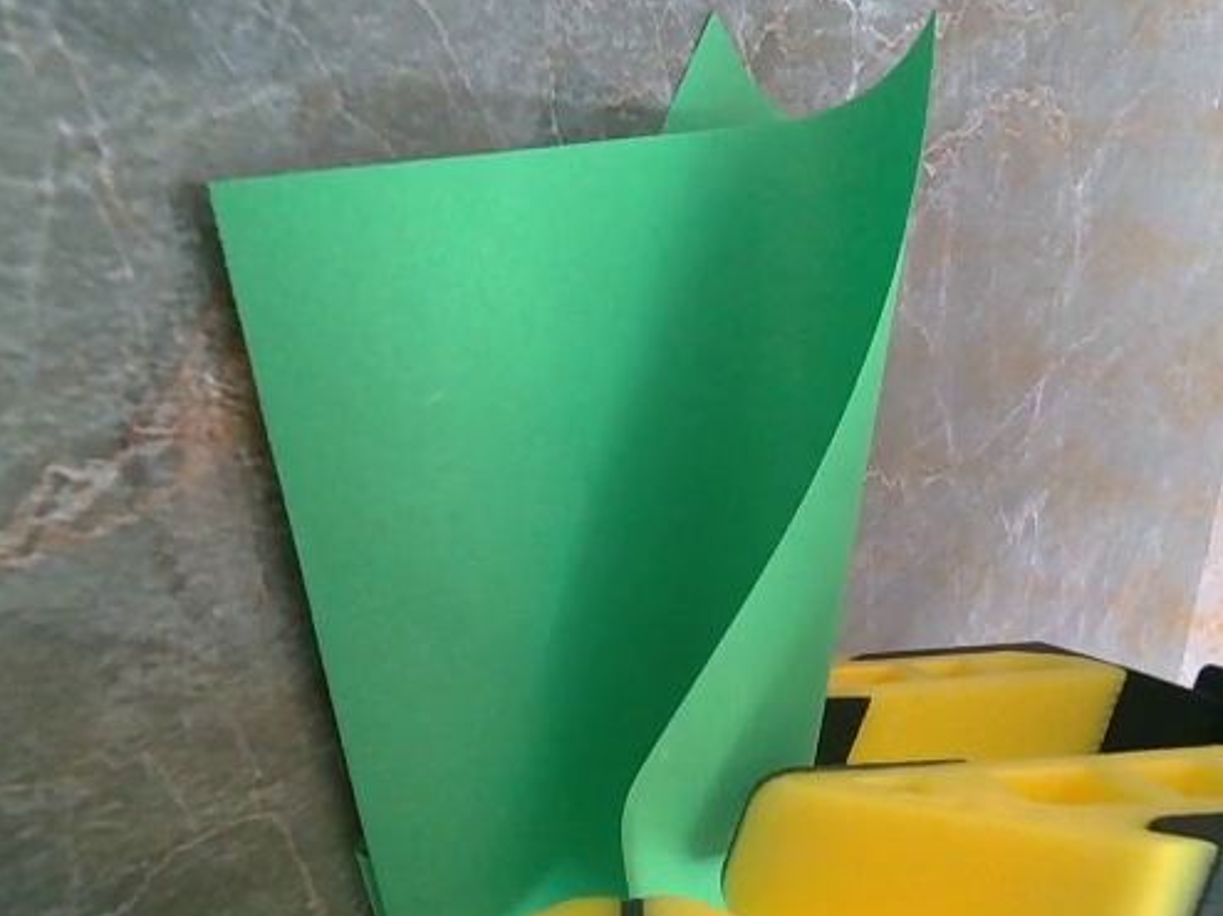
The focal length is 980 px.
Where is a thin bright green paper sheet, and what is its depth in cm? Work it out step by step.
Pixel: (570, 380)
Edges: (579, 148), (734, 826)
Size in the image = sqrt((734 - 579)**2 + (826 - 148)**2) = 695 px
Actual size ~ 6.8 cm
Depth = focal length * actual size / size in the image = 980 * 6.8 / 695 = 9.6 cm
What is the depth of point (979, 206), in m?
0.173
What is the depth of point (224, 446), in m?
0.071
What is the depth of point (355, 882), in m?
0.090
